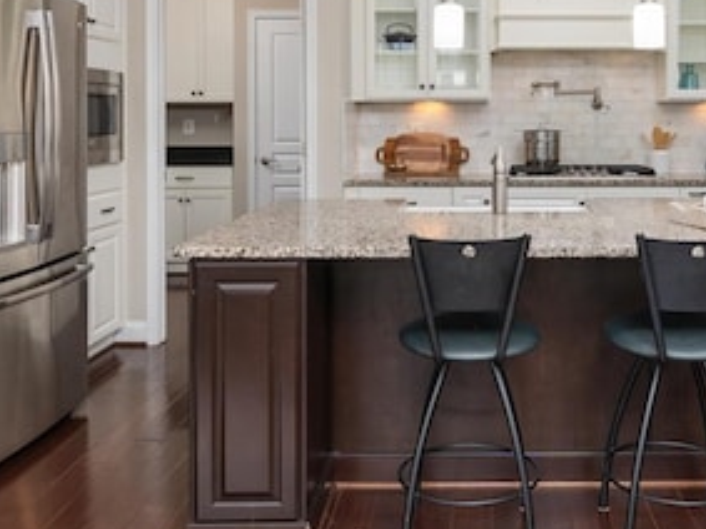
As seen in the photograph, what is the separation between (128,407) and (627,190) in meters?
2.75

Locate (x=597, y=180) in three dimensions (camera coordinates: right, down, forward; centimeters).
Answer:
(134, -46, 487)

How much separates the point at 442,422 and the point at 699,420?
877mm

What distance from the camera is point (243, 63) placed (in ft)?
23.6

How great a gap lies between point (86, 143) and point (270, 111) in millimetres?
3171

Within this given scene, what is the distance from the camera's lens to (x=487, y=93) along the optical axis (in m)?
5.31

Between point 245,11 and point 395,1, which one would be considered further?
point 245,11

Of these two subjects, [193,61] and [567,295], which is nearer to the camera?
[567,295]

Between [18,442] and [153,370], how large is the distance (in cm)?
125

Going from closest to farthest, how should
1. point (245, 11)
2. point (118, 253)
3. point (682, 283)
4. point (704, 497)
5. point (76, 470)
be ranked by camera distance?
point (682, 283) < point (704, 497) < point (76, 470) < point (118, 253) < point (245, 11)

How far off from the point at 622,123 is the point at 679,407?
9.34ft

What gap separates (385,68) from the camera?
17.6 ft

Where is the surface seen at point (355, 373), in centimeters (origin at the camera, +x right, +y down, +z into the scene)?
(2, 36, 319)

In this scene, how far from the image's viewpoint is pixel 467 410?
313cm

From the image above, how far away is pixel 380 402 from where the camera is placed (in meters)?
3.19

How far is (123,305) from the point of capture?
5279 millimetres

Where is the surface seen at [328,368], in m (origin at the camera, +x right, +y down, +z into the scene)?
(-0.07, 0.34, 3.15)

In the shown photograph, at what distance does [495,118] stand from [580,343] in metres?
2.80

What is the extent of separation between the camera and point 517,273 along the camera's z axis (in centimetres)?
248

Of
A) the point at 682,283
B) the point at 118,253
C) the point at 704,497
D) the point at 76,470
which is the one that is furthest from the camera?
the point at 118,253

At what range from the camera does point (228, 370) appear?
8.83 feet

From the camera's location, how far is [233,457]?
2.73m

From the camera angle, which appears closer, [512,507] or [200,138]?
[512,507]
